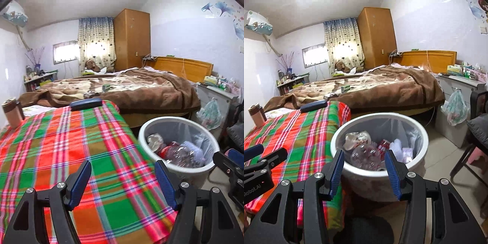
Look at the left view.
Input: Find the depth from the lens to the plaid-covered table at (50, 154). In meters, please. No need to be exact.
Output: around 0.24 m
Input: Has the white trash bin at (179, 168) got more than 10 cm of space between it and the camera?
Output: yes
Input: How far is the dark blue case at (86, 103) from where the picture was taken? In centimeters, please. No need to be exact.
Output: around 48 cm
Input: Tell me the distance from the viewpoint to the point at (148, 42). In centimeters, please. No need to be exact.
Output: around 196 cm
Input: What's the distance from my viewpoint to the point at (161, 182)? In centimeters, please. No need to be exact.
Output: around 9 cm
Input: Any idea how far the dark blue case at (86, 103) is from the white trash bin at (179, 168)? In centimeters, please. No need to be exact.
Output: around 43 cm
